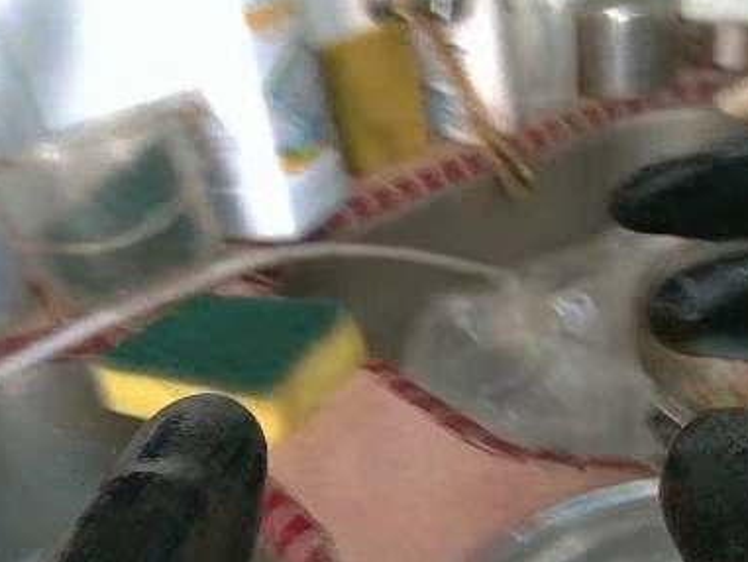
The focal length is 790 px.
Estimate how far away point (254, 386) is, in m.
0.300
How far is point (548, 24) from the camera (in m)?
0.569
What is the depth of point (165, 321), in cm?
35.4
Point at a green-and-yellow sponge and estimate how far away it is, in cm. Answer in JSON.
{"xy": [269, 352], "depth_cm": 31.8}
